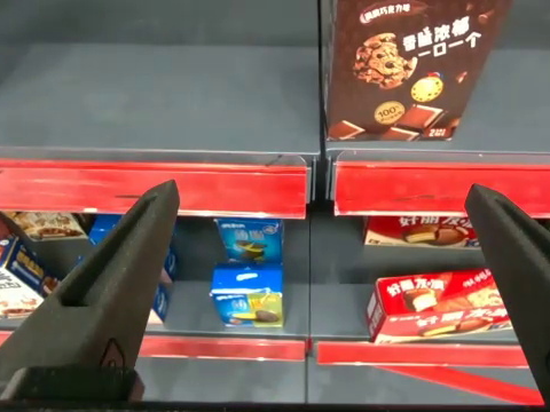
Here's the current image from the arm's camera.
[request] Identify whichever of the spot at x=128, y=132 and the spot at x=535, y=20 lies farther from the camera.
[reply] The spot at x=535, y=20.
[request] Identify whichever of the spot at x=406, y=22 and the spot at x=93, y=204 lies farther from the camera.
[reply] The spot at x=93, y=204.
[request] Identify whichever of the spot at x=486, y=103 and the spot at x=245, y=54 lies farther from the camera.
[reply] The spot at x=245, y=54.
